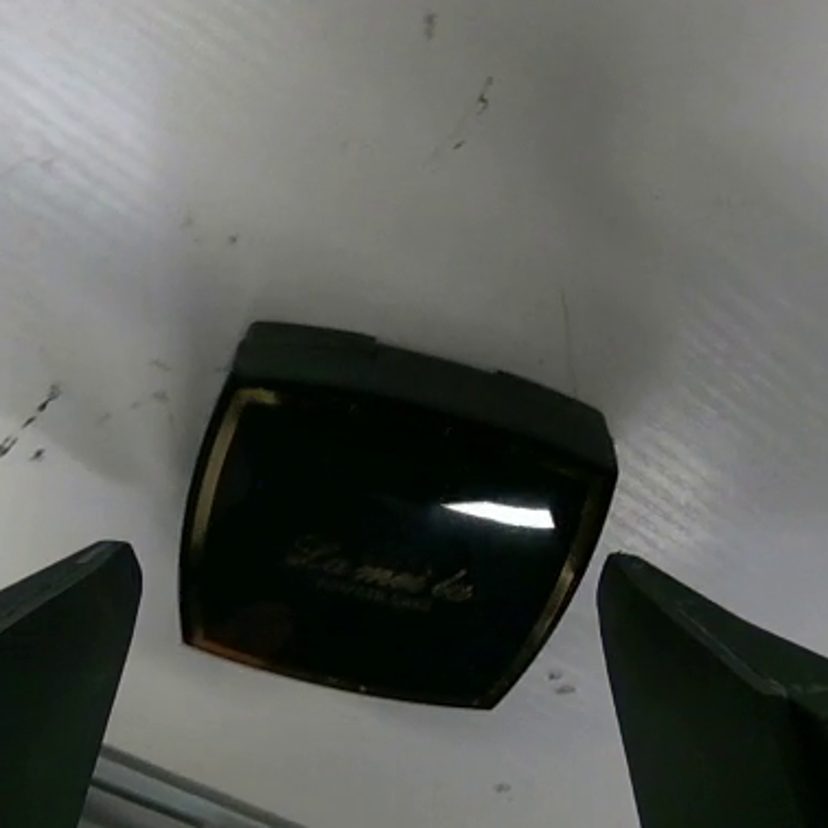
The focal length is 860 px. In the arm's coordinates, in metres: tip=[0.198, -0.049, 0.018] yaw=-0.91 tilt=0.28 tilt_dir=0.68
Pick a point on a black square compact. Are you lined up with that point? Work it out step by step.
Black square compact: pixel (397, 529)
Spot straight below the gripper: (361, 566)
Gap right in the image ≈ 0.007 m
Gap up in the image ≈ 0.012 m
Image right, in the arm's axes = (cos(yaw), sin(yaw)) = (cos(-0.91), sin(-0.91)) = (0.614, -0.790)
Image up, in the arm's axes = (-sin(yaw), cos(yaw)) = (0.790, 0.614)
Move = gap right × image right + gap up × image up = 0.007 × (0.614, -0.790) + 0.012 × (0.790, 0.614) = (0.014, 0.002) m
Target = tip + move = (0.198, -0.049) + (0.014, 0.002) = (0.212, -0.047) m
Distance to move = √(0.014² + 0.002²) = 0.014 m
Lined up (within 0.02 m)? 0.014 < 0.02, so yes
